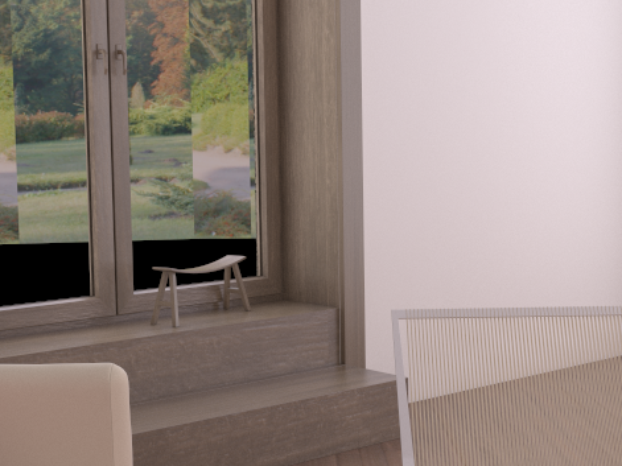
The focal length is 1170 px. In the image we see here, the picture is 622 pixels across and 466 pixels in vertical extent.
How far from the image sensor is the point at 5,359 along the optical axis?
400 centimetres

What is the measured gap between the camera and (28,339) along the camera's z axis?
434 cm

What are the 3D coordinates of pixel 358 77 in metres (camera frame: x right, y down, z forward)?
(0.20, -0.66, 5.00)

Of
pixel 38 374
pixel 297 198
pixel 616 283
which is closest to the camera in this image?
pixel 38 374

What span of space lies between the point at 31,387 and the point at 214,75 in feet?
9.09

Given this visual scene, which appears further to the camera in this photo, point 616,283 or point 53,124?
point 616,283

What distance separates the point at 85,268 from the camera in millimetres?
4614

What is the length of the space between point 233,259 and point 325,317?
46 cm

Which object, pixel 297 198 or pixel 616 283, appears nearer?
pixel 297 198

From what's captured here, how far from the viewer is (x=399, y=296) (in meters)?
5.28

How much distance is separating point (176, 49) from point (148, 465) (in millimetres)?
1802

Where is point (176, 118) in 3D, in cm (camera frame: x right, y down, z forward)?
(-56, -48, 487)

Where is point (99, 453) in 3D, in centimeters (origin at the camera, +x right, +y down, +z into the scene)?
(-44, 46, 243)

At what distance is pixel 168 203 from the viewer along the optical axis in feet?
16.0

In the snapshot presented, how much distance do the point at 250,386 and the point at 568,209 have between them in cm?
223

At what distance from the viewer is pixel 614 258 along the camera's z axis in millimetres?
6343

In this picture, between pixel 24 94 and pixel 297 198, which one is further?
pixel 297 198

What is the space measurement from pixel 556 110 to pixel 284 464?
254cm

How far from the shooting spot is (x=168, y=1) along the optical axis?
4.81 m

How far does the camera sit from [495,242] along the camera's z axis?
570cm

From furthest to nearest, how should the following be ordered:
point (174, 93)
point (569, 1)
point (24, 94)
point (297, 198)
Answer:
1. point (569, 1)
2. point (297, 198)
3. point (174, 93)
4. point (24, 94)

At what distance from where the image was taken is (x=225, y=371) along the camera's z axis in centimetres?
465

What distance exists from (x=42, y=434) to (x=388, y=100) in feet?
10.1
